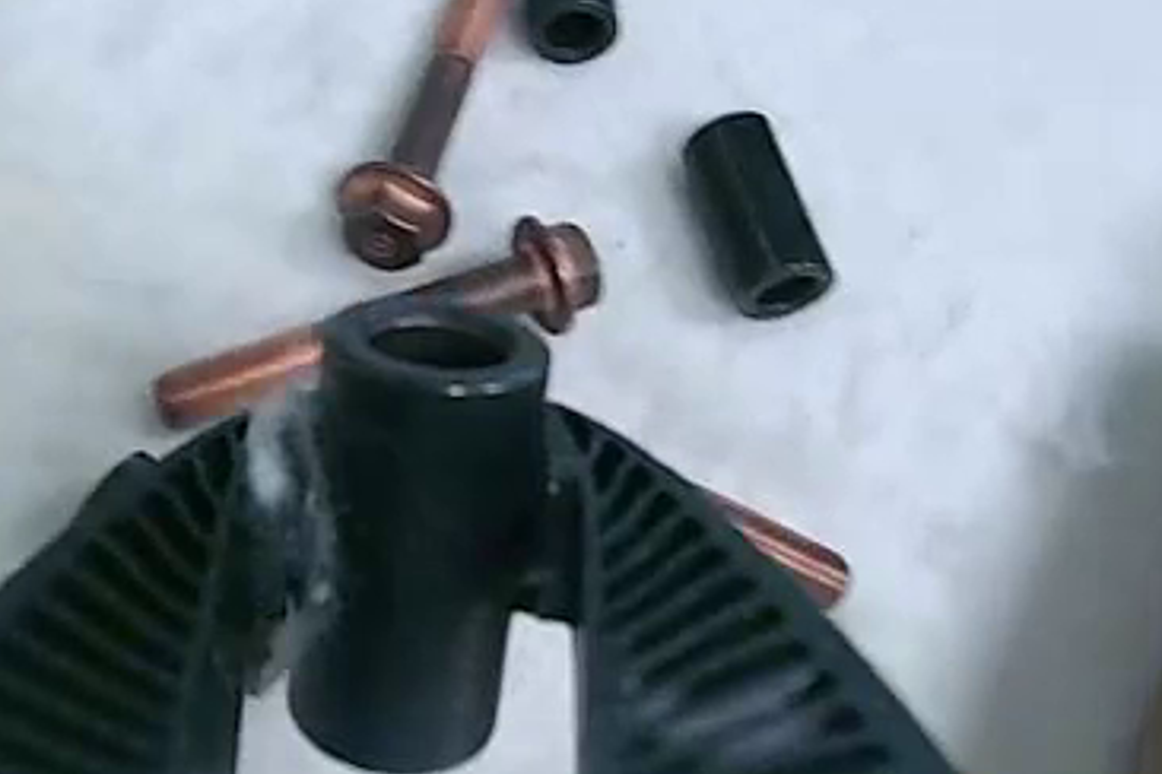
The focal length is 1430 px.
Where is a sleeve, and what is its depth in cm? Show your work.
Pixel: (433, 407)
Opposite edges: (300, 536), (538, 536)
Span in pixels = 538 - 300 = 238 px
True span: about 2.1 cm
Distance from the camera = focal length * true span / span in pixels = 1430 * 2.1 / 238 = 12.6 cm
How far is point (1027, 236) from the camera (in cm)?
28.9
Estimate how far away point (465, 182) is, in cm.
26.9
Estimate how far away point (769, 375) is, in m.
0.26
